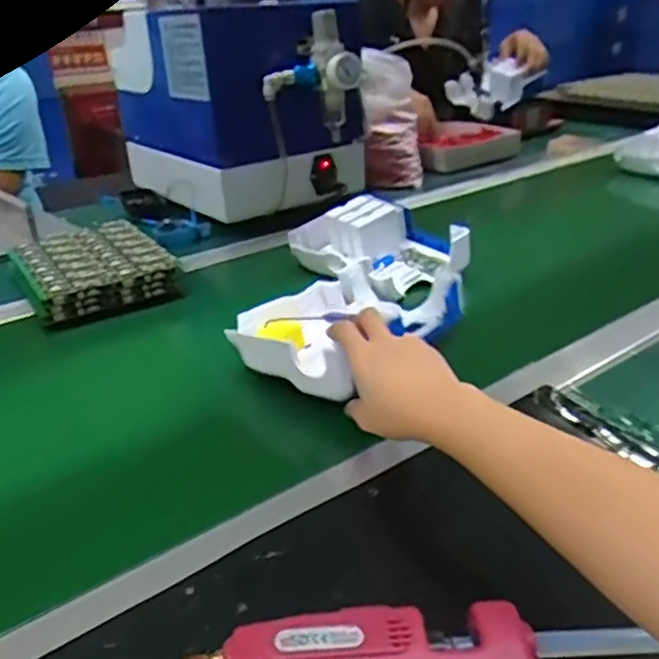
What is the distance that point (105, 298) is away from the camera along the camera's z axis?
70.0 centimetres

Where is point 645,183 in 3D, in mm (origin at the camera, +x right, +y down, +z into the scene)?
(542, -251, 1141)

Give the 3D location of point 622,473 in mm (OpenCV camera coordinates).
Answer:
(137, 67, 309)

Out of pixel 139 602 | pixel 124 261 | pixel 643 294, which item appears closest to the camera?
pixel 139 602

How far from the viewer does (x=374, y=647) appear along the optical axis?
0.310m

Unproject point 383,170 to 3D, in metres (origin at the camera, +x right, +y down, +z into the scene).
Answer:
(0.088, -0.260, 1.087)

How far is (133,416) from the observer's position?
1102 mm

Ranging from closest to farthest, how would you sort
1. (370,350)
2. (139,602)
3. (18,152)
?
(139,602)
(370,350)
(18,152)

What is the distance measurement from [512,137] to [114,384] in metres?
0.853

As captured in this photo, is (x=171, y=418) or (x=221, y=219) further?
(x=171, y=418)

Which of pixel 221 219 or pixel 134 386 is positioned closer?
pixel 221 219

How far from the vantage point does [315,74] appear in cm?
85.6

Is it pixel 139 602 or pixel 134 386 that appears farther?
pixel 134 386

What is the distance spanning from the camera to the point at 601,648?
324 mm

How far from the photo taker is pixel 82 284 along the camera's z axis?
68.7 cm

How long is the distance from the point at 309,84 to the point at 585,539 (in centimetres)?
70.0

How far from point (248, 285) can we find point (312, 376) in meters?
0.442

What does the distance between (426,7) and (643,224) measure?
0.709 meters

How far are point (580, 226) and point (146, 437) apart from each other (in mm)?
931

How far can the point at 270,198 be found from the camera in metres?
0.901

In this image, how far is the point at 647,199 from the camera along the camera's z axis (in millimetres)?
1163

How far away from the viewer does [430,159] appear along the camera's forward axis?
1.180m

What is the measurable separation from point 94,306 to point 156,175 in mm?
402
